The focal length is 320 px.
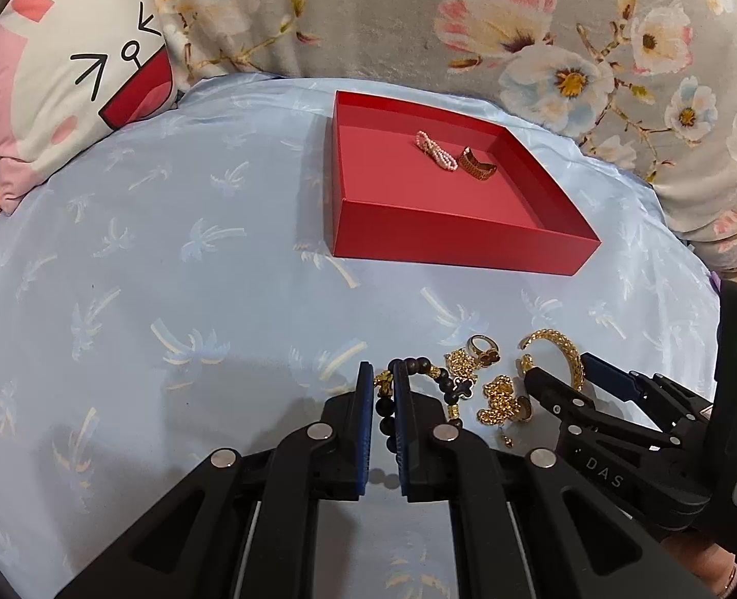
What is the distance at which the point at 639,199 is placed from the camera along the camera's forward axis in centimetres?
47.5

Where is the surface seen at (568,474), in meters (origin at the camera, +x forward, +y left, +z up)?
(0.051, -0.043, -0.039)

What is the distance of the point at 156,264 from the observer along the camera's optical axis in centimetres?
18.3

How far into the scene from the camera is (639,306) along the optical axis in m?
0.272

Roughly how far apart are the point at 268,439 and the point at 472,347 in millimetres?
133

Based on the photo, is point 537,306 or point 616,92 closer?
point 537,306

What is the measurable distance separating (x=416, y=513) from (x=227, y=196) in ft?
0.864

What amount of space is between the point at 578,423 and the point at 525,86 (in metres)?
0.542

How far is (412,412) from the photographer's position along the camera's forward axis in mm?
83

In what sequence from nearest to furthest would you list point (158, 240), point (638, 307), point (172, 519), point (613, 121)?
1. point (172, 519)
2. point (158, 240)
3. point (638, 307)
4. point (613, 121)

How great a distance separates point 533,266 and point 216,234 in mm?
263

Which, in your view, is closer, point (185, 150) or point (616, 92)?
point (185, 150)

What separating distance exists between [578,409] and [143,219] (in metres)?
0.323

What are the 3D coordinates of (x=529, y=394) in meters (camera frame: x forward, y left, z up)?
(0.178, -0.103, -0.062)

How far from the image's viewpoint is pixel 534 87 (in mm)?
403

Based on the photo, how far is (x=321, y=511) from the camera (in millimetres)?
121

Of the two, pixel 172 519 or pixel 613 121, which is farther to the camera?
pixel 613 121

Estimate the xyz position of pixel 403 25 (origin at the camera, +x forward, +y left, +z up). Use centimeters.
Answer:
(34.5, -4.8, 41.6)

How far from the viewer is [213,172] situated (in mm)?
257

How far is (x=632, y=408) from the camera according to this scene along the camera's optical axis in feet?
0.598

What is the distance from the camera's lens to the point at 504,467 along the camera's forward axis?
0.205 ft

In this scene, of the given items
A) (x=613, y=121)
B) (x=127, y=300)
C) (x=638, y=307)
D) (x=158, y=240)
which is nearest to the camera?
(x=127, y=300)

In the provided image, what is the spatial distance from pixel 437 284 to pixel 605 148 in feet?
1.951
